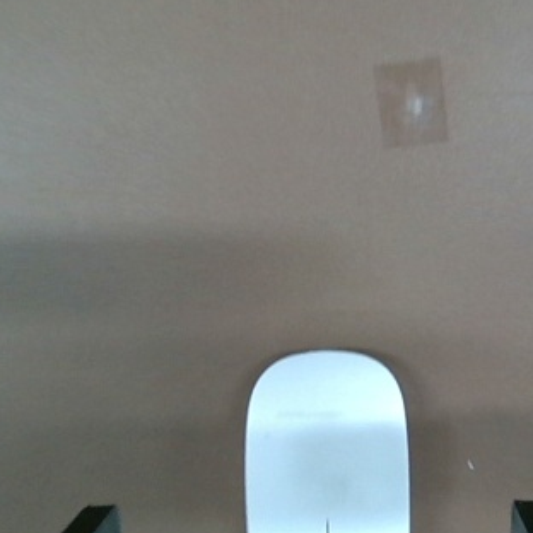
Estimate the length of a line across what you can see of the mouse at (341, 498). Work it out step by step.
Physical size ~ 5.9 cm
Edge pixels: (245, 498), (410, 498)
Apparent size = 410 - 245 = 165 px
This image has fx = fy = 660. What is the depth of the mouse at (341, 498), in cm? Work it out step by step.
Depth = focal length * physical size / apparent size = 660 * 5.9 / 165 = 23.6 cm
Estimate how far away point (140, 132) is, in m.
0.239
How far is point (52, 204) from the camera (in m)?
0.242
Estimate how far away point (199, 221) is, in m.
0.242
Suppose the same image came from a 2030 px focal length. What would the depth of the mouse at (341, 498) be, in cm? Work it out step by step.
Depth = focal length * physical size / apparent size = 2030 * 5.9 / 165 = 72.6 cm
